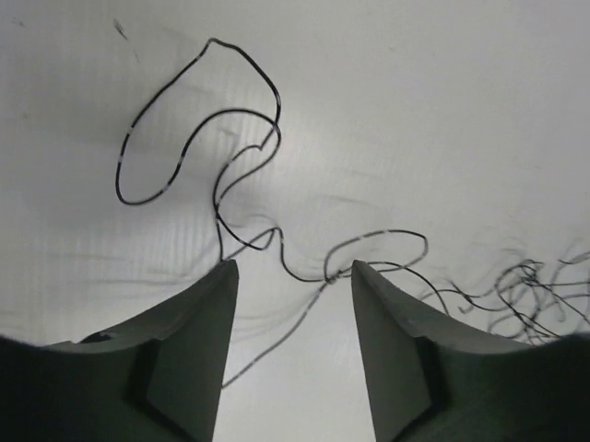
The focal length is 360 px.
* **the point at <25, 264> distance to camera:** 16.3 centimeters
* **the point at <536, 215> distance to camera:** 29.1 centimeters
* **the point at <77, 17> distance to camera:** 13.8 centimeters
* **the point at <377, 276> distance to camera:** 11.8 centimeters
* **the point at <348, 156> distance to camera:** 20.4 centimeters
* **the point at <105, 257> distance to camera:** 17.5 centimeters
